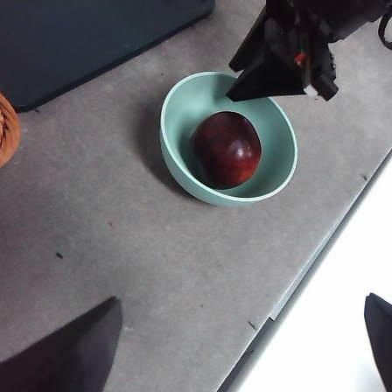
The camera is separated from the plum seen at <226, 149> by 32 cm.
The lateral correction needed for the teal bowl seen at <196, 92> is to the left.
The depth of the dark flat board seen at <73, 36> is 36 cm.
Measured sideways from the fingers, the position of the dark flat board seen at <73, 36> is 15 cm to the left.
